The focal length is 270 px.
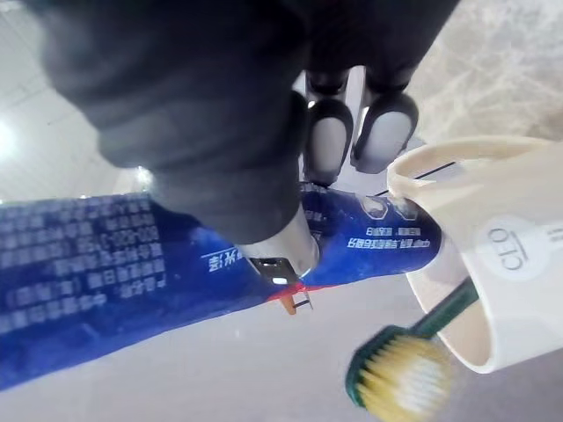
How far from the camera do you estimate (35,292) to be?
81 mm

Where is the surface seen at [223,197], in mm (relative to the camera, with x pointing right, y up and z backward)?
(-13, 6, -70)

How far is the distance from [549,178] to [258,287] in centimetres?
14.3

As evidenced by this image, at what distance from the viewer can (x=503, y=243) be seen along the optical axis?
0.119 metres

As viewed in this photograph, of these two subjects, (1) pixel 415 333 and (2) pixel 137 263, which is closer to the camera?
(2) pixel 137 263

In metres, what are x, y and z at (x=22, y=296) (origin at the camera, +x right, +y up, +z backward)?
(-0.076, -0.023, -0.080)

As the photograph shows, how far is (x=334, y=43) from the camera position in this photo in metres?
0.075

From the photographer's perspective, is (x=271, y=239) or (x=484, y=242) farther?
(x=484, y=242)

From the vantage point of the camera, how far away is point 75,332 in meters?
0.084

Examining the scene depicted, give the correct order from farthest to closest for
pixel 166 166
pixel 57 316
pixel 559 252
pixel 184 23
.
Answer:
pixel 559 252
pixel 57 316
pixel 166 166
pixel 184 23

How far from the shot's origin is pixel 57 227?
0.292 ft

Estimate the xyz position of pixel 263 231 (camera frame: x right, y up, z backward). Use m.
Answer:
(-0.003, -0.003, -0.085)

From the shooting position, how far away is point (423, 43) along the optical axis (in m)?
0.075

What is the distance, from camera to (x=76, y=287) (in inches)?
3.38

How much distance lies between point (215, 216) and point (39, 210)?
6.4cm

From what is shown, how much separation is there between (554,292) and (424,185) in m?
0.086

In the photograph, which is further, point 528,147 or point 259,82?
point 528,147

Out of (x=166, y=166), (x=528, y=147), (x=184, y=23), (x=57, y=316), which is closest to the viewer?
(x=184, y=23)

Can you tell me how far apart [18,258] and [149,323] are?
4.6 cm

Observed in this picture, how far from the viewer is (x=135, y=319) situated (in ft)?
0.307

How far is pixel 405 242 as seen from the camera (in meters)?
0.162

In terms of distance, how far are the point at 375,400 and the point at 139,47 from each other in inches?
5.84

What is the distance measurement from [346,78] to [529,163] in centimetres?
10.1
